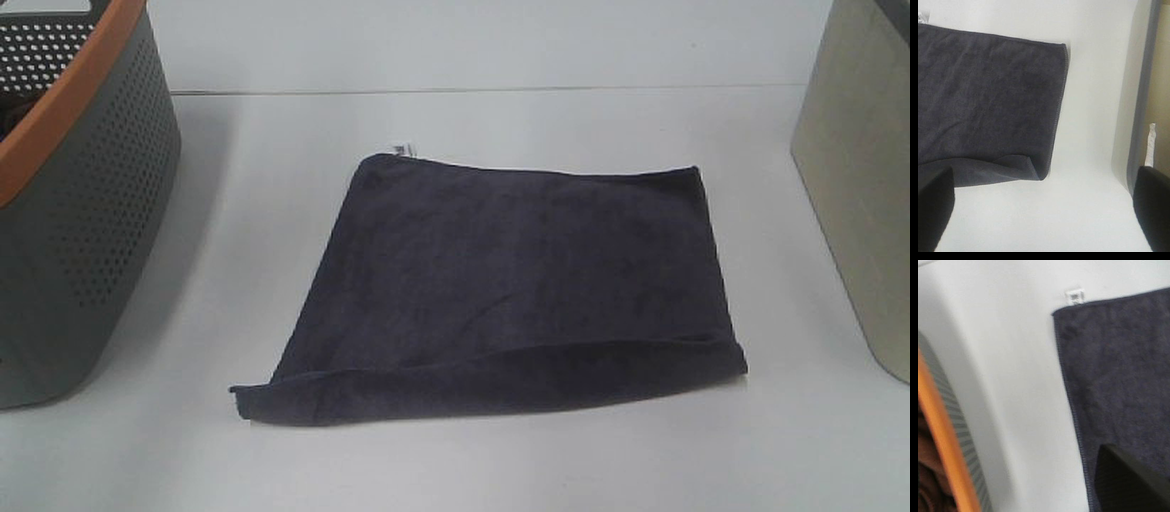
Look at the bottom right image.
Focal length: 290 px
[request] How much further along its pointing direction must the tool tip go to reach the level of the towel located at (1132, 379) in millimeters?
[reply] 290mm
[request] The towel located at (1132, 379), left or right of the fingertips, and how much in millimeters?
[reply] 182mm right
